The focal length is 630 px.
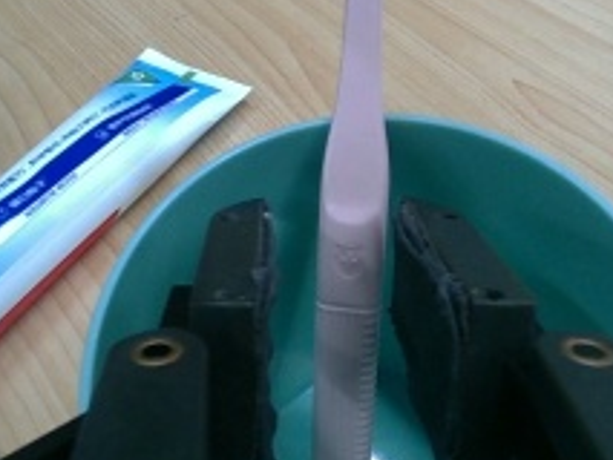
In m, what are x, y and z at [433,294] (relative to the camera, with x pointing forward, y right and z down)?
(0.083, 0.016, 0.008)

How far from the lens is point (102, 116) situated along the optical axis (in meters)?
0.236

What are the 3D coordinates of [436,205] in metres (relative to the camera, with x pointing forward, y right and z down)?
(0.119, 0.024, -0.005)

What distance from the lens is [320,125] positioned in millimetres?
100

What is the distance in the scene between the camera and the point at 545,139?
0.242m

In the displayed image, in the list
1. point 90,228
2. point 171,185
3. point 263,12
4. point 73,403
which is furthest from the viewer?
point 263,12

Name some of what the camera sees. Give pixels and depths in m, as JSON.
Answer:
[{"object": "teal cup", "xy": [594, 228], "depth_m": 0.104}, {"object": "pink toothbrush", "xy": [352, 159], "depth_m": 0.091}]

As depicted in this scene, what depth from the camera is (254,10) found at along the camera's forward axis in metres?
0.303

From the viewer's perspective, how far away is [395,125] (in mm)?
105

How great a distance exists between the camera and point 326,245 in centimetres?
9.4

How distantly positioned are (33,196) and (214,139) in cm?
7.7

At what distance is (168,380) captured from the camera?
0.063 m

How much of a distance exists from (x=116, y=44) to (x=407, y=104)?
0.144m

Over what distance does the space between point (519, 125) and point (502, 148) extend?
148mm

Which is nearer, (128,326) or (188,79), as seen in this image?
(128,326)

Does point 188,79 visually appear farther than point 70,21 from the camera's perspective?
No

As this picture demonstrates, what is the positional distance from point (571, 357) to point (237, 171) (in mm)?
65

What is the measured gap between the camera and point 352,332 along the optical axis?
0.317ft
